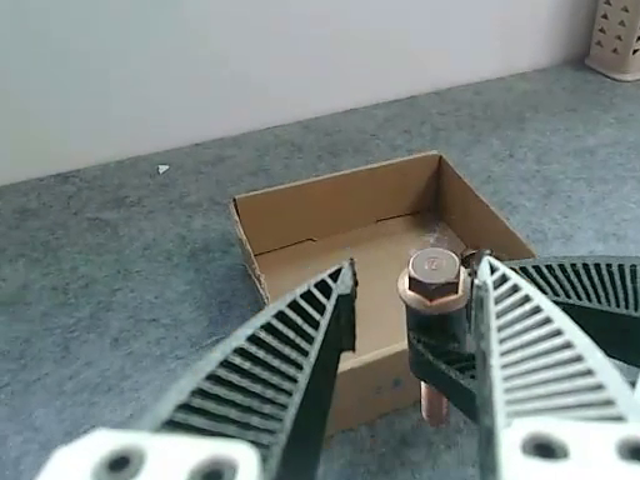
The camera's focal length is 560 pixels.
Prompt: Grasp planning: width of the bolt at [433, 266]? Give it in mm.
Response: Approximately 13 mm

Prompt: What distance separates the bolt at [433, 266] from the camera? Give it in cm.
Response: Approximately 15.2 cm

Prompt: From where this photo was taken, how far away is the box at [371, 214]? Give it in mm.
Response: Approximately 408 mm

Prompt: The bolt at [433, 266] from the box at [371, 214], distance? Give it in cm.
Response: Approximately 25.8 cm

